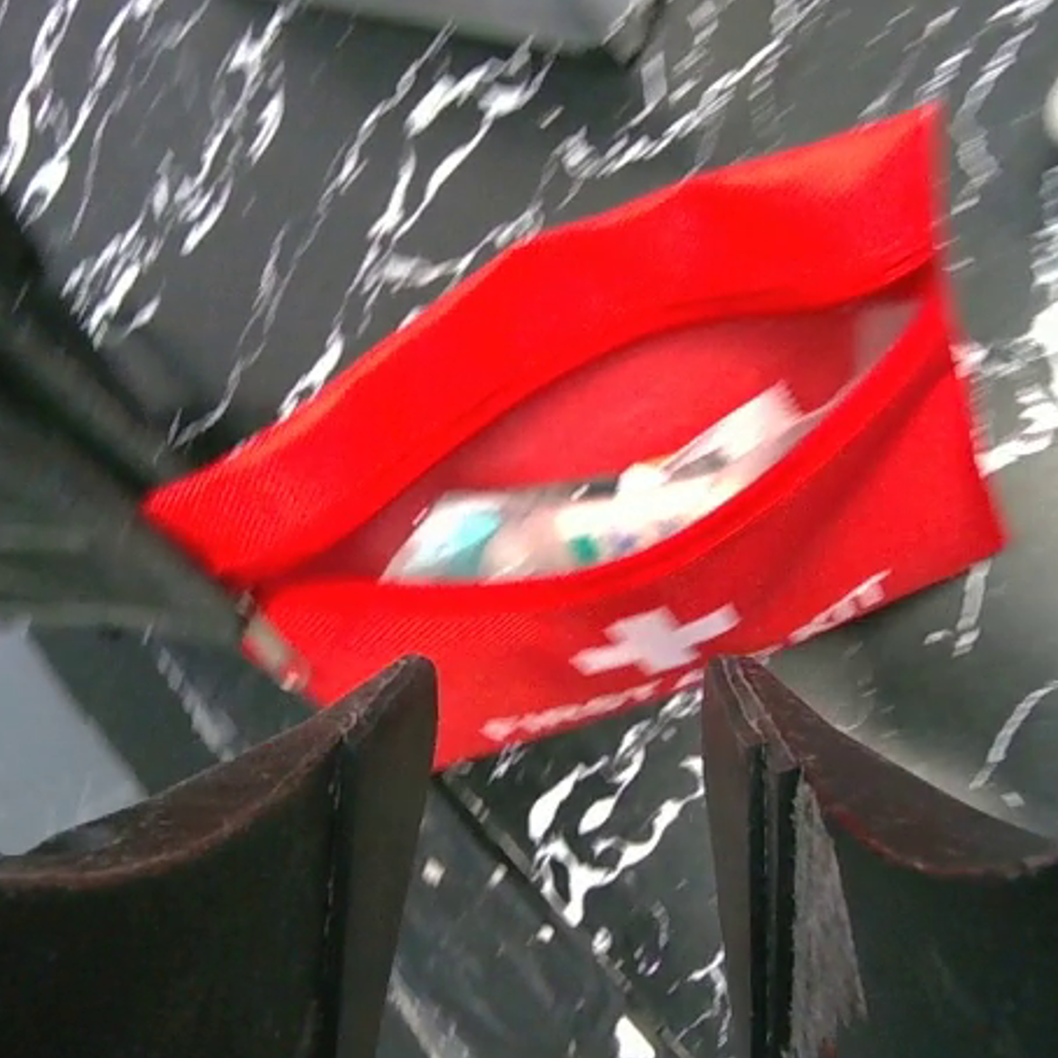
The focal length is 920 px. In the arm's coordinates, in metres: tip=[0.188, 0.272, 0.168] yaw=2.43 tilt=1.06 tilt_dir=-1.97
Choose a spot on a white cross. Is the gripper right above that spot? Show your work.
White cross: at (649, 639)
Where the gripper would land: (807, 662)
Offset right in the image ~ -0.014 m
Offset up in the image ~ 0.006 m
Image right, in the arm's axes = (cos(yaw), sin(yaw)) = (cos(2.43), sin(2.43)) = (-0.757, 0.653)
Image up, in the arm's axes = (-sin(yaw), cos(yaw)) = (-0.653, -0.757)
Move = offset right * image right + offset up * image up = -0.014 * (-0.757, 0.653) + 0.006 * (-0.653, -0.757) = (0.007, -0.014) m
New position = tip + move = (0.188, 0.272) + (0.007, -0.014) = (0.195, 0.258) m
Distance to move = sqrt(0.007**2 + (-0.014)**2) = 0.016 m
Lined up (within 0.02 m)? 0.016 < 0.02, so yes
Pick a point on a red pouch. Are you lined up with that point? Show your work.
Red pouch: at (639, 322)
Where the gripper would land: (807, 662)
Offset right in the image ~ -0.010 m
Offset up in the image ~ 0.076 m
Image right, in the arm's axes = (cos(yaw), sin(yaw)) = (cos(2.43), sin(2.43)) = (-0.757, 0.653)
Image up, in the arm's axes = (-sin(yaw), cos(yaw)) = (-0.653, -0.757)
Move = offset right * image right + offset up * image up = -0.010 * (-0.757, 0.653) + 0.076 * (-0.653, -0.757) = (-0.042, -0.064) m
New position = tip + move = (0.188, 0.272) + (-0.042, -0.064) = (0.146, 0.208) m
Distance to move = sqrt((-0.042)**2 + (-0.064)**2) = 0.077 m
Lined up (within 0.02 m)? 0.077 >= 0.02, so no
